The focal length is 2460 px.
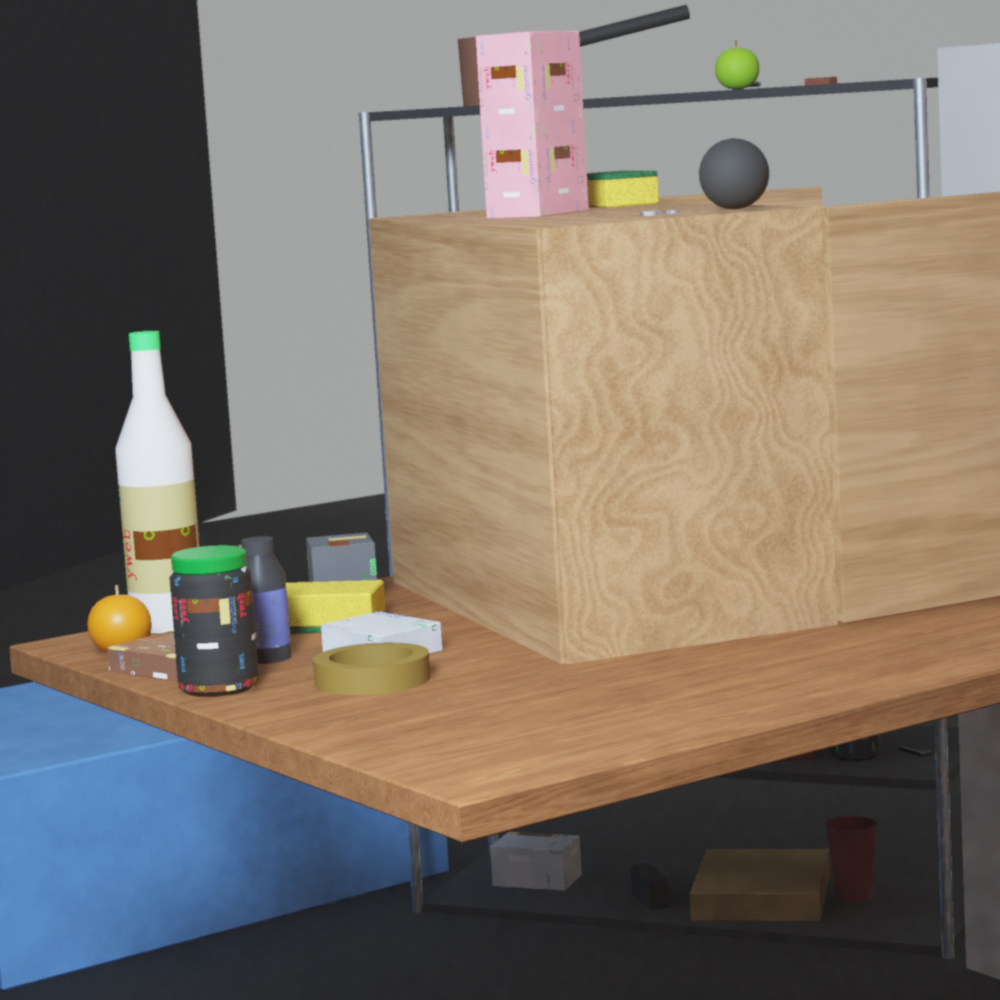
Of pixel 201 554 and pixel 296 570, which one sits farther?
pixel 296 570

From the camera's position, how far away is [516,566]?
7.634 feet

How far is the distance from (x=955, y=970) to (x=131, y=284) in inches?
169.88

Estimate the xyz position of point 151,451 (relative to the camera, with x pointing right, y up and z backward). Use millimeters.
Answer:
(-349, 49, -2465)

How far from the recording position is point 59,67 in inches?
265.80

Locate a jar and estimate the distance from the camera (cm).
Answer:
(213, 621), 218.2 cm

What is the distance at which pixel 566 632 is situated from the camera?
224.0cm

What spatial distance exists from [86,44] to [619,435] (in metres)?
4.955

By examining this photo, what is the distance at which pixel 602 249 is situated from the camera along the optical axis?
2206mm

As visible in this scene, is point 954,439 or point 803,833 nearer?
point 954,439

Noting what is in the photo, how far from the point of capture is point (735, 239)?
225.2cm

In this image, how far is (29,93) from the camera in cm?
662.4

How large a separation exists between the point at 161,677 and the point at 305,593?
22.0 cm

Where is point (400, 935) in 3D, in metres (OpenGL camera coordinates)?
(-0.145, -0.636, -3.596)

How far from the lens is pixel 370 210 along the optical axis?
352.8 cm

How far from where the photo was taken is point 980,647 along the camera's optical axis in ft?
7.254

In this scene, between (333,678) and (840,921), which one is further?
(840,921)
